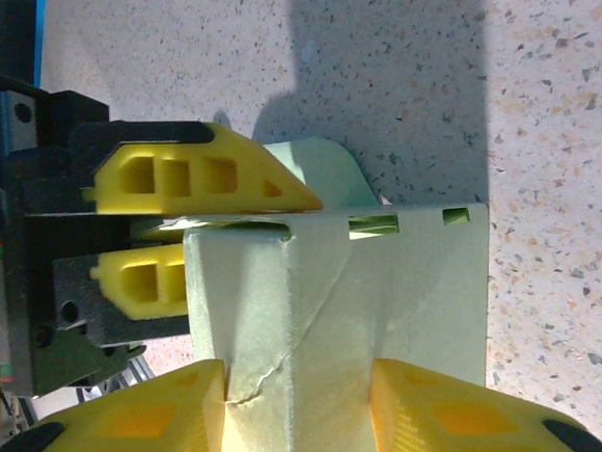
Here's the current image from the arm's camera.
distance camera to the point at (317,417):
8.3 centimetres
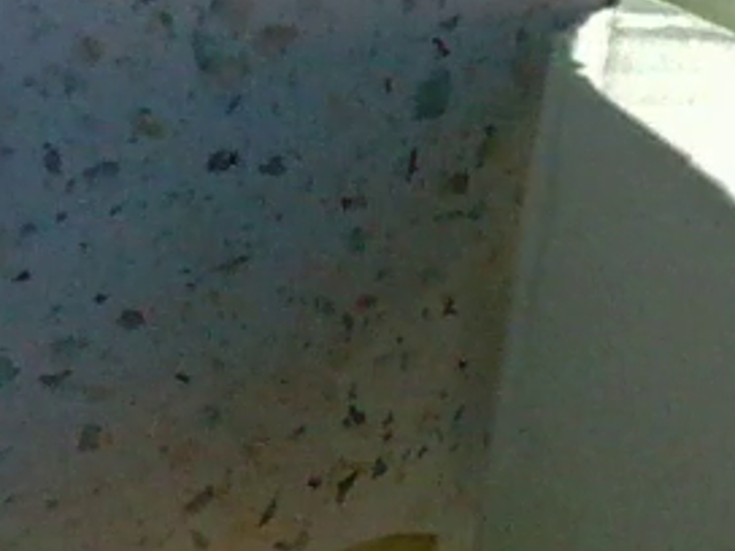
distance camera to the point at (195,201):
8.6 centimetres
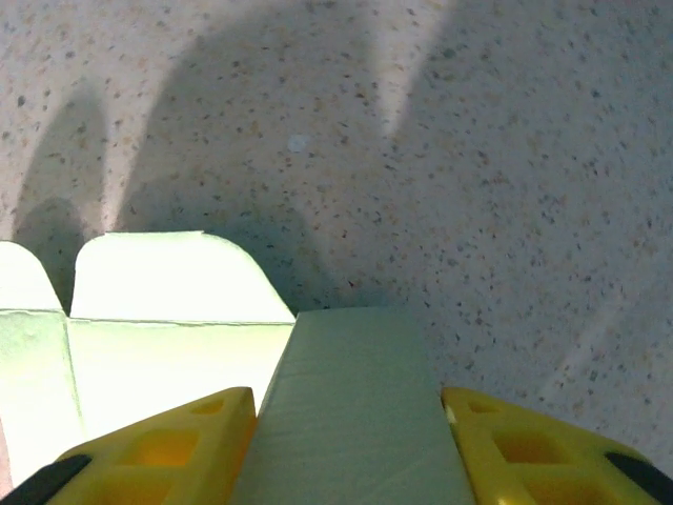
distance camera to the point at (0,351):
18.3 centimetres
